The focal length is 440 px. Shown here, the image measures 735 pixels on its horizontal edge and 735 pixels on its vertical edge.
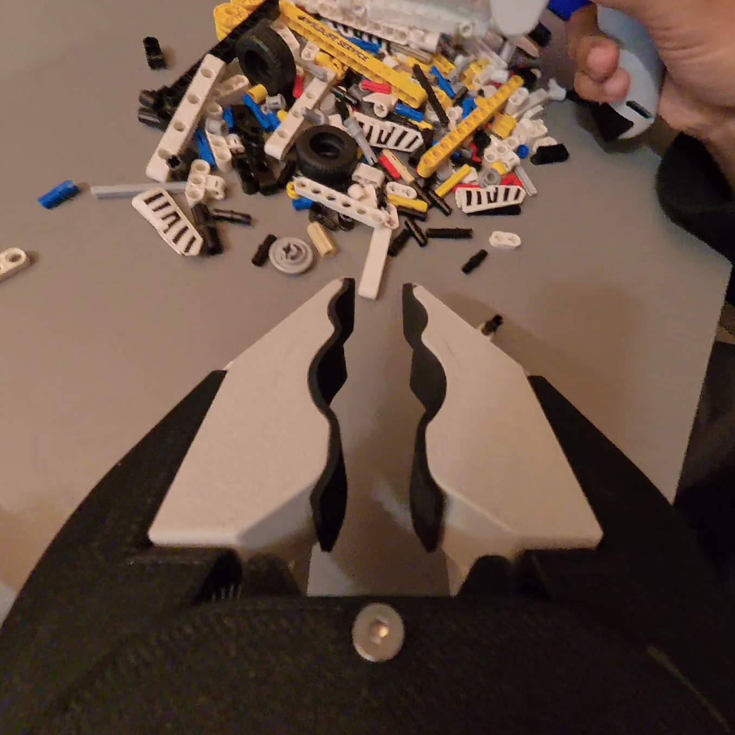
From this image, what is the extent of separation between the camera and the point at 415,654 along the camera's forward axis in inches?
2.02

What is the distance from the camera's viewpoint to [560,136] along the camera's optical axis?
25.6 cm

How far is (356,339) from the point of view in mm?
191

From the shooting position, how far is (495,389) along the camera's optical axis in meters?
0.091

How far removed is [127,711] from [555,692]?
44mm

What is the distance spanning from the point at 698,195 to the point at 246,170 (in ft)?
0.839

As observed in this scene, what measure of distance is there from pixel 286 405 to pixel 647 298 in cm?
22.0

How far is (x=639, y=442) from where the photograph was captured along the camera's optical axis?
0.197 metres

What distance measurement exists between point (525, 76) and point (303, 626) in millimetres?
304

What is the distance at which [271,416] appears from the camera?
86mm

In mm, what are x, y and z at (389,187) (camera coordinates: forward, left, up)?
(216, -12, 93)

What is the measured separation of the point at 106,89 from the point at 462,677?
0.274m

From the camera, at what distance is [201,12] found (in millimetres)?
240

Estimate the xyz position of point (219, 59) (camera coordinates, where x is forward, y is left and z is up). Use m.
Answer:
(0.204, 0.072, 0.151)

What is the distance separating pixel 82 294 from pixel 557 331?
0.209 m

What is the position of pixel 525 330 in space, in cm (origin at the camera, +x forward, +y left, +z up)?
(20.6, -7.6, 1.9)

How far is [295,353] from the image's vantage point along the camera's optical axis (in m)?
0.102

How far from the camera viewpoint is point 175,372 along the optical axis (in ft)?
0.571
